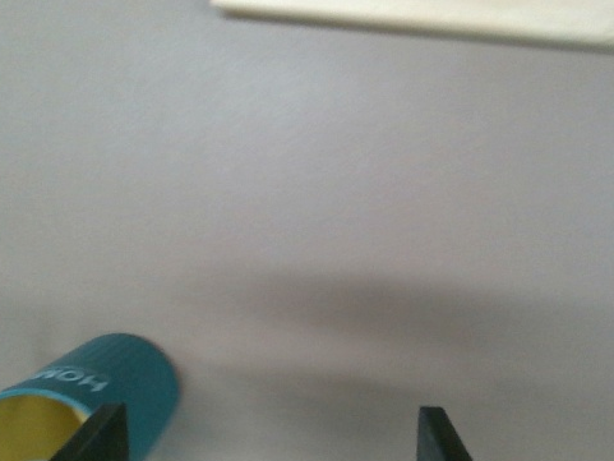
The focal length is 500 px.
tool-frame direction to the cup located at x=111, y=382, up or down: down
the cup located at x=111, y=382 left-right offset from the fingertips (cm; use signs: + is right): -9.3
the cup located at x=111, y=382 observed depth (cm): 25.9
